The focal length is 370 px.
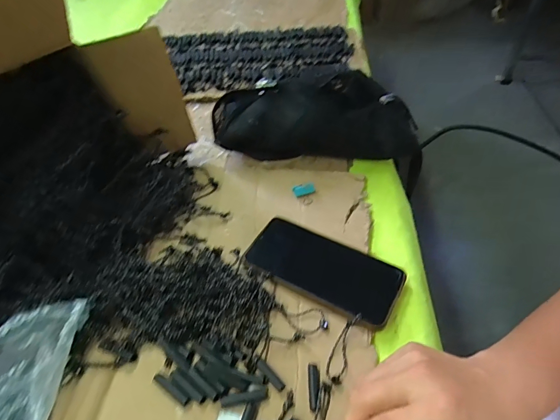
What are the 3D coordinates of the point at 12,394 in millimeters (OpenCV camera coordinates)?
(-200, 138, 286)

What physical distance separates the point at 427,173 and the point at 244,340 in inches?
63.06

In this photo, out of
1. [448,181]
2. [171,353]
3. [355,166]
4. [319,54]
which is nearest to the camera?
[171,353]

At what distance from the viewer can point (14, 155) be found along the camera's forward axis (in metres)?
0.372

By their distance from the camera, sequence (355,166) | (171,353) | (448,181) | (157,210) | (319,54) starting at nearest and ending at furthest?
(171,353) < (157,210) < (355,166) < (319,54) < (448,181)

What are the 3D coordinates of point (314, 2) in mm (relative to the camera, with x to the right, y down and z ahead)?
(87, -520, 924)

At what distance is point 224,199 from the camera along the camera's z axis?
0.473 meters

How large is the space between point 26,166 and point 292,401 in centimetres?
33.5

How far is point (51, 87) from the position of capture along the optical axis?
394 millimetres

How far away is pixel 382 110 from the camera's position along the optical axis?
1.563ft

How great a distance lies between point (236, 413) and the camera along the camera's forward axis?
30.5 centimetres

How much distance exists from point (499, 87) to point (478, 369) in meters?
2.416

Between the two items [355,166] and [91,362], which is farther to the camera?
[355,166]

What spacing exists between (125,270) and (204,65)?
1.539 feet

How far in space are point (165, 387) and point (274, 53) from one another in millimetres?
615

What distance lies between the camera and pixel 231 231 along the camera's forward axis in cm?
43.2

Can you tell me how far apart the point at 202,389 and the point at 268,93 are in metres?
0.345

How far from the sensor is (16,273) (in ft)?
1.133

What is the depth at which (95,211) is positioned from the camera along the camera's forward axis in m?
0.390

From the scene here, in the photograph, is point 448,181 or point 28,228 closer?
point 28,228

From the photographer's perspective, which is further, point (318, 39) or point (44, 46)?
point (318, 39)

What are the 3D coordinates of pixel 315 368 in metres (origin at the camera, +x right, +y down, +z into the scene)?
(0.032, 0.139, 0.322)

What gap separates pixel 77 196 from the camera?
384 millimetres
